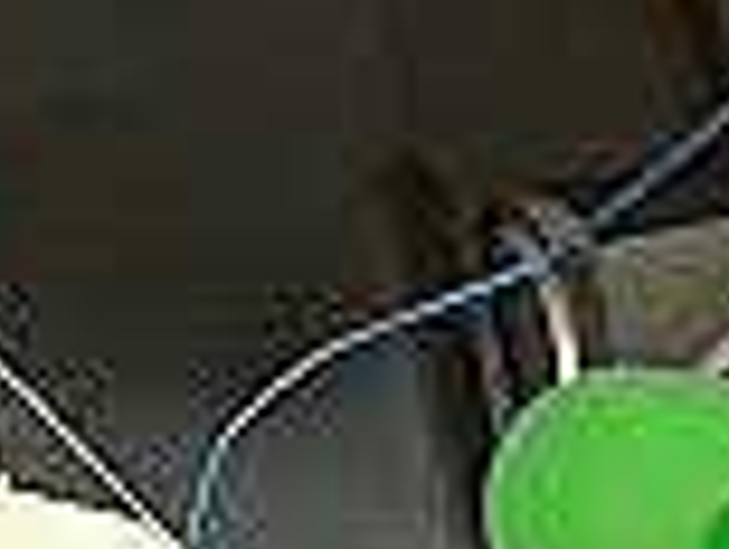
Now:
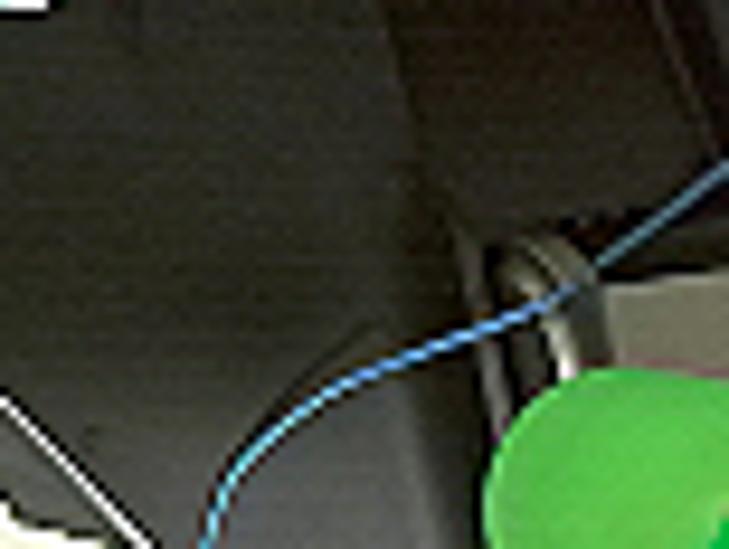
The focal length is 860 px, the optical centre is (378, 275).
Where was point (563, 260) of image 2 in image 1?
[556, 220]
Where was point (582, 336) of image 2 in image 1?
[575, 294]
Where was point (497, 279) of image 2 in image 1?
[489, 241]
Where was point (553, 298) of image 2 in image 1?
[544, 259]
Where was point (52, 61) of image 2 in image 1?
[41, 24]
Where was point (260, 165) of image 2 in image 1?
[252, 129]
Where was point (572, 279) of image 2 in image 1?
[563, 241]
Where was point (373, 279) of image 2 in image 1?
[367, 243]
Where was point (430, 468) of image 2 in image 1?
[423, 432]
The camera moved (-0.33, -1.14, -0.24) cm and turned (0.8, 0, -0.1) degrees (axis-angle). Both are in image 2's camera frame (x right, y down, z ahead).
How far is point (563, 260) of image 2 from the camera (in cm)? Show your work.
Same point in image 1: (556, 220)
Lens distortion: small
Corrected for the turn = (556, 220) rotated by (-0.8, 0, 0.1) degrees = (556, 232)
Parallax in y = 232 − 260 = -28 px
Pixels from centre = 232 − 275 = -43 px
Depth = (focal length × move down − pixels from centre × move ahead) / parallax = (860 × (-1.14) − (-43) × (-0.24)) / (-28) = (-980.4 − 10.32) / (-28) = -990.72 / (-28) = 35.4 cm
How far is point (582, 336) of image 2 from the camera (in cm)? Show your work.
Same point in image 1: (575, 294)
Lens distortion: small
Corrected for the turn = (575, 294) rotated by (-0.8, 0, 0.1) degrees = (575, 306)
Parallax in y = 306 − 336 = -30 px
Pixels from centre = 306 − 275 = 31 px
Depth = (focal length × move down − pixels from centre × move ahead) / parallax = (860 × (-1.14) − 31 × (-0.24)) / (-30) = (-980.4 − (-7.44)) / (-30) = -972.96 / (-30) = 32.4 cm
